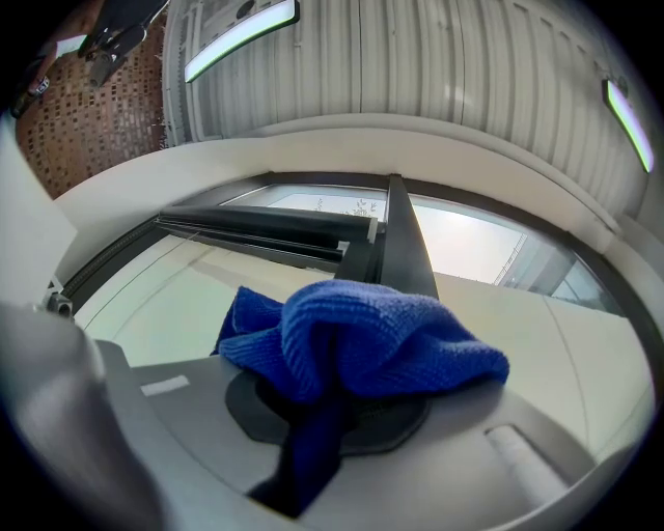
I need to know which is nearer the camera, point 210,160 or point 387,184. point 210,160
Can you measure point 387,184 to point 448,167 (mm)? roughly 406 mm
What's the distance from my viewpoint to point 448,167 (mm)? roughly 740 mm
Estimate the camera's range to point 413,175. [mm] roughly 851 mm
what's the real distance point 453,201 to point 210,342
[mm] roughly 1240 mm
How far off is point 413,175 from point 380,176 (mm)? roughly 213 mm
